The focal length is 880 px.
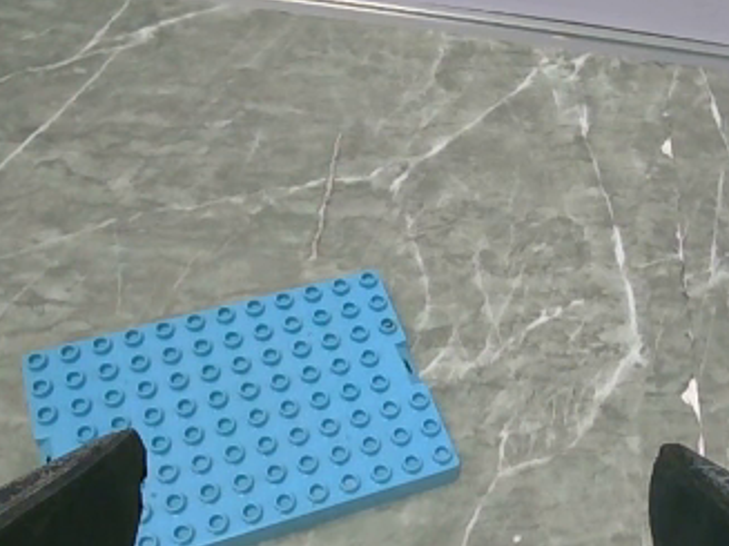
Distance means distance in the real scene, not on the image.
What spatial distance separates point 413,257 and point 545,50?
224 millimetres

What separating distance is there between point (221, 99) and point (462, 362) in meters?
0.252

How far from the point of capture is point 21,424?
45.1cm

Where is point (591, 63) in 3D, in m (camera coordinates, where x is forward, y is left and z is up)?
(0.644, -0.167, 0.153)

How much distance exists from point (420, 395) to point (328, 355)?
5.3 cm

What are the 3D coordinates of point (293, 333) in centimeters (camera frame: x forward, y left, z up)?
(46.7, 3.7, -3.3)

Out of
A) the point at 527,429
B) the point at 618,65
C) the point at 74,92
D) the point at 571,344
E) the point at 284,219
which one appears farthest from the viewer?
the point at 618,65

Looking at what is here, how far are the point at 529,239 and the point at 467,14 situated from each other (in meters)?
0.220

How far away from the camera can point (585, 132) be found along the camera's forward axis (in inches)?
23.60

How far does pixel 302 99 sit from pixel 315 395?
24.1 cm

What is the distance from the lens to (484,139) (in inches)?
23.24

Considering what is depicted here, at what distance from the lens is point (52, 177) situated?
1.815 feet

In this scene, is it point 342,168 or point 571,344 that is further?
point 342,168

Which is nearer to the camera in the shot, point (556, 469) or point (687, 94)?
point (556, 469)

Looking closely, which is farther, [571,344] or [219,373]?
[571,344]

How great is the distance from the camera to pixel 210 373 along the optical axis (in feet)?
1.478

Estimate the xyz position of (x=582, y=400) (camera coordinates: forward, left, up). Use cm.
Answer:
(47.0, -12.1, -7.0)

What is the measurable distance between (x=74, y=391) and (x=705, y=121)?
0.453 metres

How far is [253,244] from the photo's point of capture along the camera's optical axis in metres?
0.528

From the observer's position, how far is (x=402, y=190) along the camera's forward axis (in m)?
0.559

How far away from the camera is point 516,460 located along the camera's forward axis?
1.466 feet

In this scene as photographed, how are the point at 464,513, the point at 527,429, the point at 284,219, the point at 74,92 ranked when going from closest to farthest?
the point at 464,513 < the point at 527,429 < the point at 284,219 < the point at 74,92

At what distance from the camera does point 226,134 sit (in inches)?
22.90
